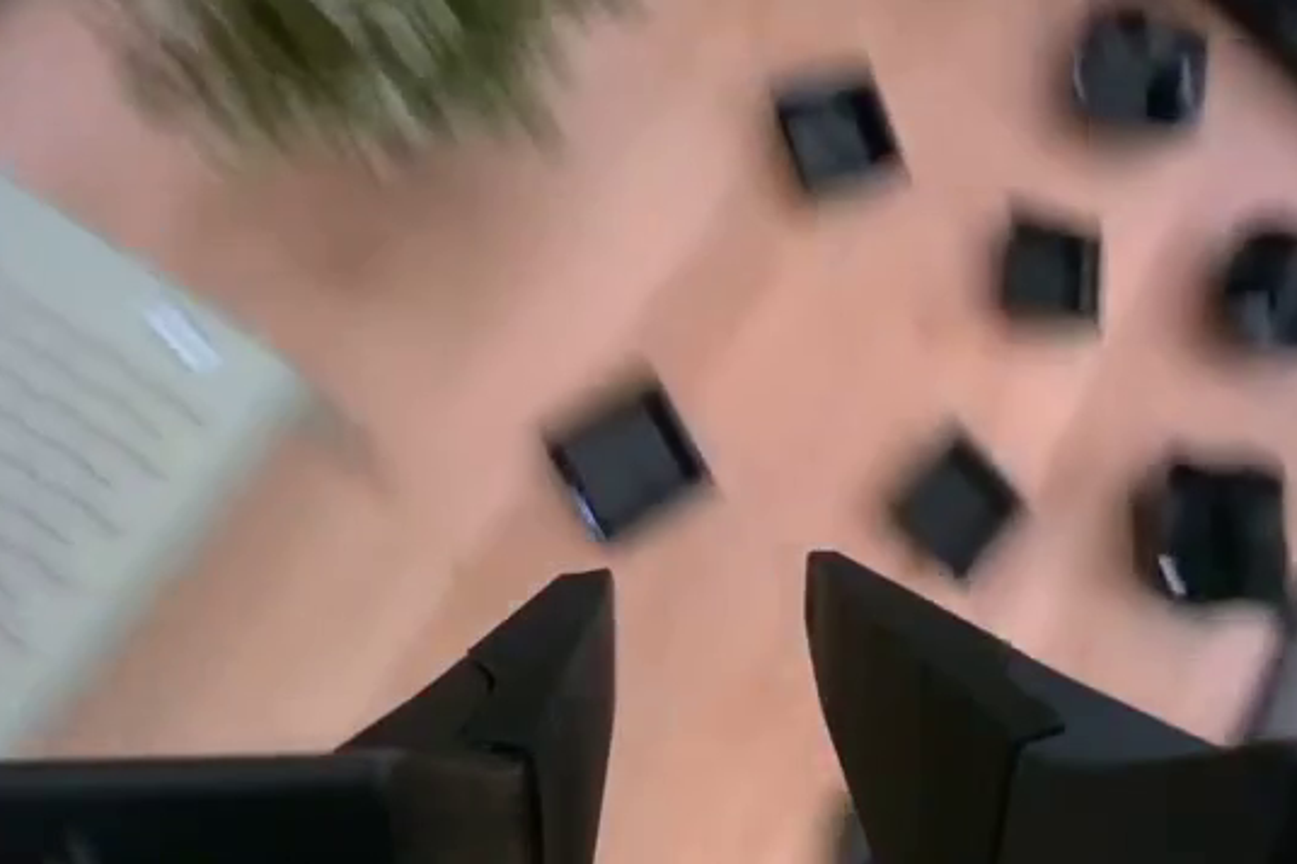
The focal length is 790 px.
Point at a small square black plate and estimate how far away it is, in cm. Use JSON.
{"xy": [627, 456], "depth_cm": 36.7}
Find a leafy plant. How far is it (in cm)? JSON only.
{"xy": [359, 76], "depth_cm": 22.7}
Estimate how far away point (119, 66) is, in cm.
32.8
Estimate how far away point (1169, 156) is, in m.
0.461
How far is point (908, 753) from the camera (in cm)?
7.4
